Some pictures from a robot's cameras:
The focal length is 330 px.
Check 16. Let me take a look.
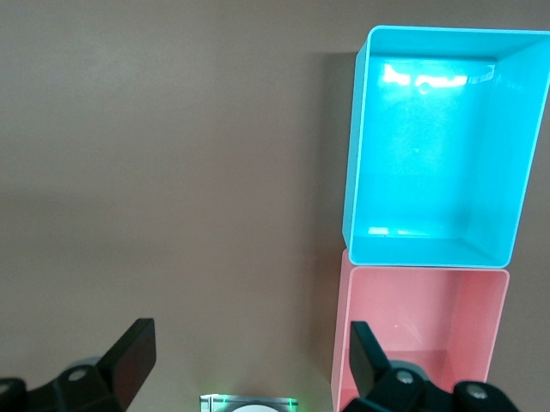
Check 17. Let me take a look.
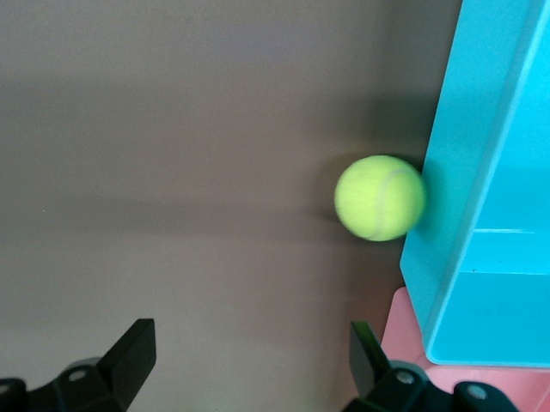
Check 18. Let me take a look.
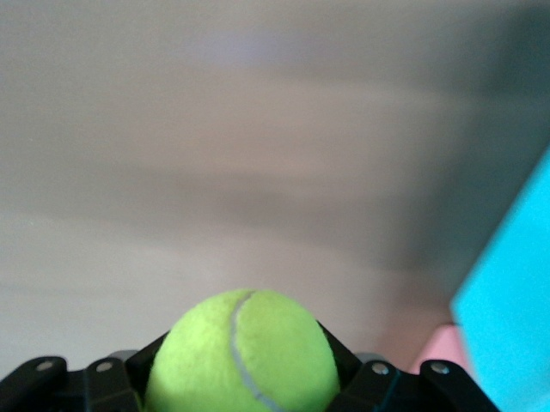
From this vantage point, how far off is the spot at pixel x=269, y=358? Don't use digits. Ten centimetres.
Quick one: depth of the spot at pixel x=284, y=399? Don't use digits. Ten centimetres.
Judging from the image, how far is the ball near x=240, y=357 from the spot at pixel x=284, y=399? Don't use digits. Two centimetres.
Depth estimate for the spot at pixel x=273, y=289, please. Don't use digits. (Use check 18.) Twenty-nine centimetres.
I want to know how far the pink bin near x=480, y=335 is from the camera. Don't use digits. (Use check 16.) Fifty-four centimetres.
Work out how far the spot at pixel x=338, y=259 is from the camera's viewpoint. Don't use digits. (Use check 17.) Thirty-two centimetres.
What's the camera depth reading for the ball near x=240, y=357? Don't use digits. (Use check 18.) Ten centimetres.
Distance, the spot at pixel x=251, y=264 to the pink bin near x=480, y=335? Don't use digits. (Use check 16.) Forty centimetres.
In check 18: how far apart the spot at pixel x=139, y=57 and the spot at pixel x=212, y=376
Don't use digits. Seventeen centimetres.
